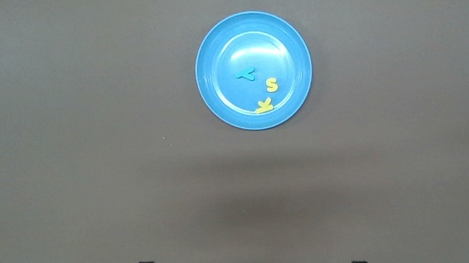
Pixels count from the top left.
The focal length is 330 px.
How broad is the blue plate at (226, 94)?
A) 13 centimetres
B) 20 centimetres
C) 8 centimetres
B)
